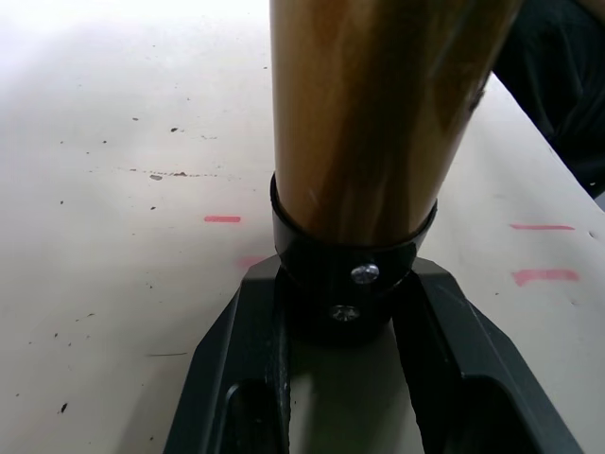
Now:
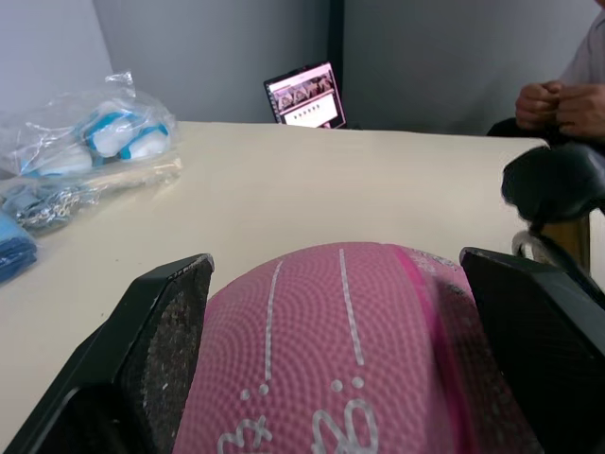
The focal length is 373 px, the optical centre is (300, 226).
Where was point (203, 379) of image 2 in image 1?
moved
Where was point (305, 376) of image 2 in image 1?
moved
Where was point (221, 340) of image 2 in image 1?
moved
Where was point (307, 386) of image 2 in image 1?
moved
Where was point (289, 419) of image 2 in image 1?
moved
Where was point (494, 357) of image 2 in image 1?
on the gripper
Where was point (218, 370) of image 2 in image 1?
moved
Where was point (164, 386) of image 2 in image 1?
on the gripper
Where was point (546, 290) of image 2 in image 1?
on the gripper
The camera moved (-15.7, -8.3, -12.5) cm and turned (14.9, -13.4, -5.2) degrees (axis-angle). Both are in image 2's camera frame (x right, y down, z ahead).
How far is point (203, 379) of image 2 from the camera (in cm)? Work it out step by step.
Same point in image 1: it moved, so can't triangulate
Estimated depth ≈ 8.6 cm
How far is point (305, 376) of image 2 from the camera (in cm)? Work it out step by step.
Same point in image 1: it moved, so can't triangulate
Estimated depth ≈ 7.7 cm
